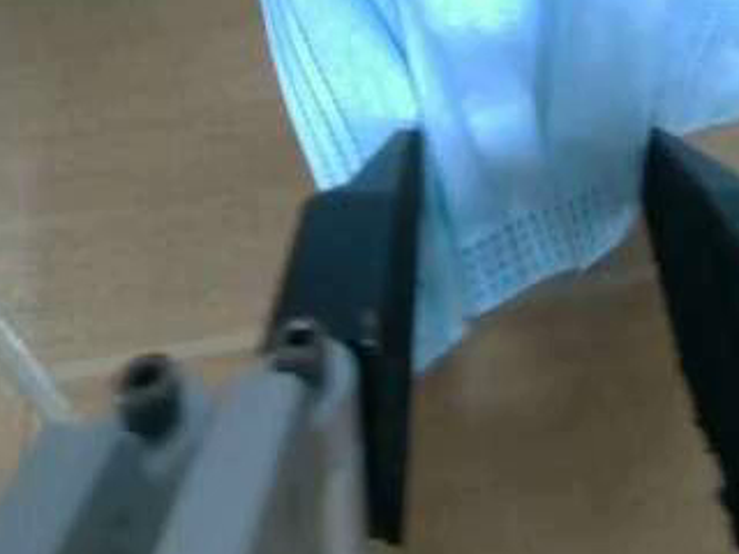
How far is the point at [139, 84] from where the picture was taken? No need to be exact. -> 7 inches
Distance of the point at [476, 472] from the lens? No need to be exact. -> 6 inches
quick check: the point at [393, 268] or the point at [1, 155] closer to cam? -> the point at [393, 268]
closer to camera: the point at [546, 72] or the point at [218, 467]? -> the point at [218, 467]
